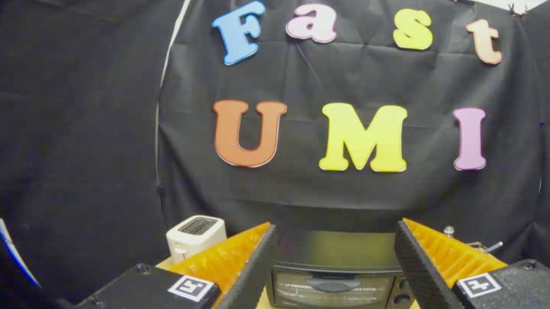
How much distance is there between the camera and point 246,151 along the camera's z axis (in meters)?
1.034

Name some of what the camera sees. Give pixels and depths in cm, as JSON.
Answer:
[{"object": "white toaster", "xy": [195, 234], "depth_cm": 63.7}, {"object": "toaster oven", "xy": [337, 285], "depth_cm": 43.4}]

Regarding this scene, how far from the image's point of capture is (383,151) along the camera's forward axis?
904 mm

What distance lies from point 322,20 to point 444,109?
728mm

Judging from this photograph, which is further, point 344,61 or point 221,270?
point 344,61

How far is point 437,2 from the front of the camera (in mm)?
794

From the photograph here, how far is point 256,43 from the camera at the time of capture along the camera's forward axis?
3.388 ft

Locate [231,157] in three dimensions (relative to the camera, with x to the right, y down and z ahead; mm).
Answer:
(-192, 20, 1050)

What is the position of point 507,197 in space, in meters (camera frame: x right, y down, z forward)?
(1.024, 0.278, 0.717)

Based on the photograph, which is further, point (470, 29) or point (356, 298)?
point (470, 29)

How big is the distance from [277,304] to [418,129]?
0.883 metres

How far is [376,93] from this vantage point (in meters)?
0.902

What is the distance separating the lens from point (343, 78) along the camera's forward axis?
3.061ft

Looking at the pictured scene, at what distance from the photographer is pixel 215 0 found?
1.109 meters

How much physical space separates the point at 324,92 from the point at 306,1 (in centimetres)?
57.9

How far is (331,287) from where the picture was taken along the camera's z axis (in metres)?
0.436

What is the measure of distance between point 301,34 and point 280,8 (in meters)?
0.232

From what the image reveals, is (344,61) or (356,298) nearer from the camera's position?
(356,298)
